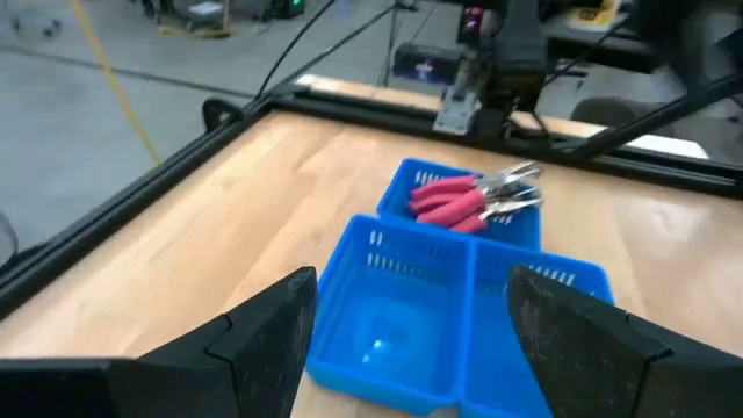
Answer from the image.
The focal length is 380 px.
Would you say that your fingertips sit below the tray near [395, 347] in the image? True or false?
False.
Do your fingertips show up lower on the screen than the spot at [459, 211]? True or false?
True.
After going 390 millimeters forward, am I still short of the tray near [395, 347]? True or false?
False.
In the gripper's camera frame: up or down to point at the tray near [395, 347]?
Down.
